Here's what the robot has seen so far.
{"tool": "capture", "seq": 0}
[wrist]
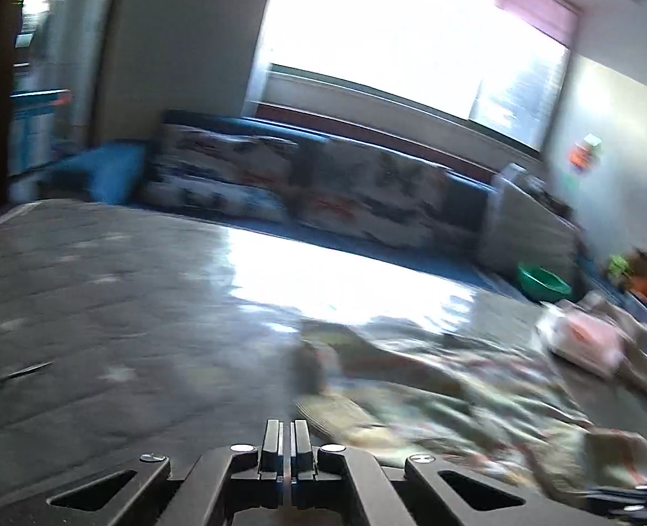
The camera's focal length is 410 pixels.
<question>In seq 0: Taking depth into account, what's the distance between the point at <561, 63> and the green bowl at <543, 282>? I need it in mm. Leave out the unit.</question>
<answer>1986</answer>
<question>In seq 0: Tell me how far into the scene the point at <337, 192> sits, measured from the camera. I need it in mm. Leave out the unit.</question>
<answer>1857</answer>
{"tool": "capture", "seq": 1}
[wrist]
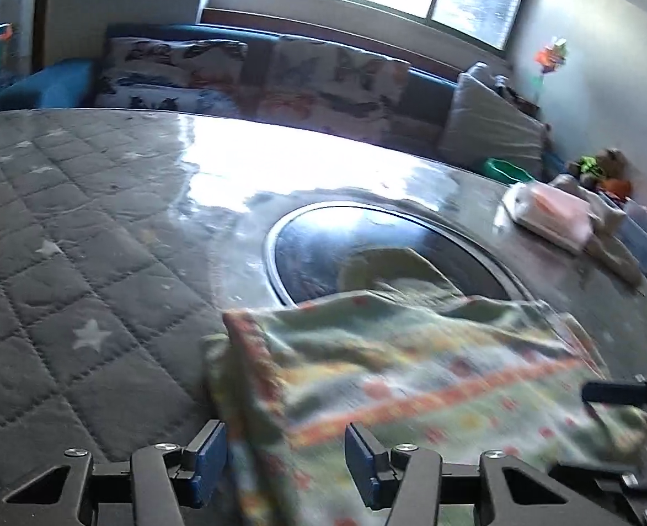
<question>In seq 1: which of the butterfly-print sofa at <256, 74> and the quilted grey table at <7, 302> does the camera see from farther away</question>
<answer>butterfly-print sofa</answer>
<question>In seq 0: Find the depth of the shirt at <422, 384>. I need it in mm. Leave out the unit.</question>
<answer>375</answer>
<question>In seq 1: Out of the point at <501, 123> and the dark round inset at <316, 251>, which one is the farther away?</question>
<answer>point at <501, 123></answer>
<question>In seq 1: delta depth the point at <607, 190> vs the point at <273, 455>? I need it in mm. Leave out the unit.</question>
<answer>1527</answer>
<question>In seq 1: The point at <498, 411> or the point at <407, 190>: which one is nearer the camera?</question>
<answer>point at <498, 411></answer>
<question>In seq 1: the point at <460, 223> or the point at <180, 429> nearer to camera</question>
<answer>point at <180, 429></answer>
